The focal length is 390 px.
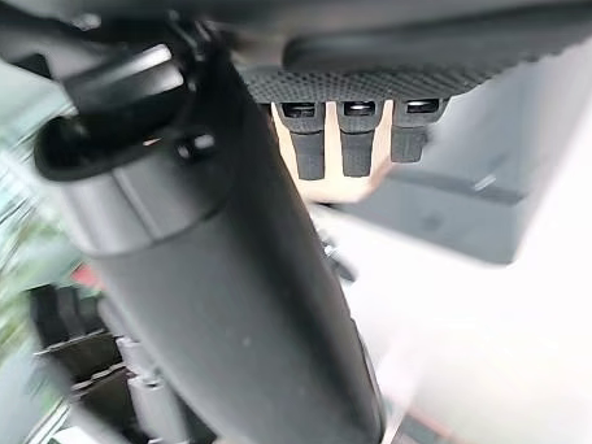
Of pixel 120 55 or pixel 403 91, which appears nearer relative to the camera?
pixel 120 55

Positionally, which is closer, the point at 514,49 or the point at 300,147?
the point at 514,49

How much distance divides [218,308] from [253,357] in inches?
0.62

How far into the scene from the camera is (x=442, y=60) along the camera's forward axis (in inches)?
2.64

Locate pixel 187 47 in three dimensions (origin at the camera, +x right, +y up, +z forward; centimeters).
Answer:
(-1.7, 2.7, 6.1)

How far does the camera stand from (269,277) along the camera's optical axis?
3.06 inches

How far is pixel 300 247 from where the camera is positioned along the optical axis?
0.08 metres

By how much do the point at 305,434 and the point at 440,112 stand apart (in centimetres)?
10.8

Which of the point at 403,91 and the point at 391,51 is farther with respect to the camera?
the point at 403,91

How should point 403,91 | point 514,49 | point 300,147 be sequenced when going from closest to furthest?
point 514,49 → point 403,91 → point 300,147

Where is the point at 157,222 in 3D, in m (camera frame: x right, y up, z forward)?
(-0.024, 0.000, 0.068)

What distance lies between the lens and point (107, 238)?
0.230ft

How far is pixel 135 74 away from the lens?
0.06 metres

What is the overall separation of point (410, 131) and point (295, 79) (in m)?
0.08

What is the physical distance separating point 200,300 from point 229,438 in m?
0.05

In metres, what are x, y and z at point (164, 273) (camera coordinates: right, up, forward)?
(-0.025, -0.010, 0.075)

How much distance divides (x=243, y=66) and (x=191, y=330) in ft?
0.18

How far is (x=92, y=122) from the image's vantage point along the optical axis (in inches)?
2.62

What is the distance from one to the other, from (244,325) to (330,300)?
23mm

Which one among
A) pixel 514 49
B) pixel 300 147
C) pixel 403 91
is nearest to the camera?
pixel 514 49

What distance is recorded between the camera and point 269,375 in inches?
3.56

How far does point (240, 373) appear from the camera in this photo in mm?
89

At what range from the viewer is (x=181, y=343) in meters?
0.09
